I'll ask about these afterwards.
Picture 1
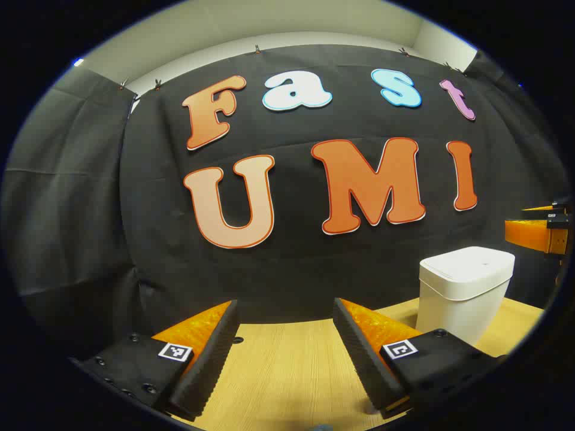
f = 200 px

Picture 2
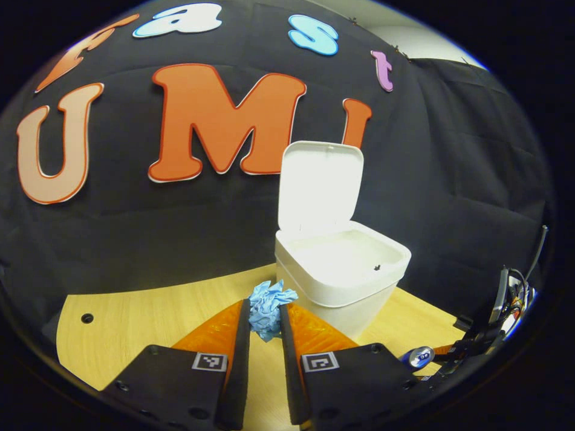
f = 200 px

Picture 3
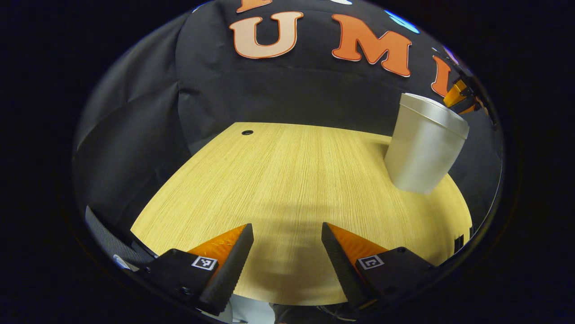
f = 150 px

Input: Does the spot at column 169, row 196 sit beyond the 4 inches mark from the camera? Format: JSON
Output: {"value": true}
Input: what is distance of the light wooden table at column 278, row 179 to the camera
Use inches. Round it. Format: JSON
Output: {"value_in": 13}
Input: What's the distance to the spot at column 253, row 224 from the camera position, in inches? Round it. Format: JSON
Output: {"value_in": 9}
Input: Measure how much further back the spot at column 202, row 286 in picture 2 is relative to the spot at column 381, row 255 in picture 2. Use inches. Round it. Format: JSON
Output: {"value_in": 4}
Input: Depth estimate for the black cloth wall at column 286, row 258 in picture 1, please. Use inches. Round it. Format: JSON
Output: {"value_in": 20}
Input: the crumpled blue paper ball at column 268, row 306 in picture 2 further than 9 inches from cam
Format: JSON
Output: {"value": false}
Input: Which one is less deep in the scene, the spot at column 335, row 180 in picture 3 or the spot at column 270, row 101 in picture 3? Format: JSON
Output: {"value": "spot at column 335, row 180 in picture 3"}
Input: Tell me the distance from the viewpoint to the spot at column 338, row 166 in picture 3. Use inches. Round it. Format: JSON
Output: {"value_in": 15}
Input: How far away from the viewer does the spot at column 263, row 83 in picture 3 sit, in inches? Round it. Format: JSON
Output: {"value_in": 20}
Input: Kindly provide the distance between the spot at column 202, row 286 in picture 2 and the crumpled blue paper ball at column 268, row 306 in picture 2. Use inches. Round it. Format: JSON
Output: {"value_in": 18}
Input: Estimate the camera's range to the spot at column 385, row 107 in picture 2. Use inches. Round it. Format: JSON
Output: {"value_in": 26}
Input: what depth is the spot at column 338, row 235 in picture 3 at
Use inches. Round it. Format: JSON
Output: {"value_in": 4}
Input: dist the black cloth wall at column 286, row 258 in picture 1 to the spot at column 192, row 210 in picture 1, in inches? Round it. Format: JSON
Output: {"value_in": 13}
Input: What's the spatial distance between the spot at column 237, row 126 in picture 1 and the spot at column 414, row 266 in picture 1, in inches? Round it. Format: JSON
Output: {"value_in": 29}
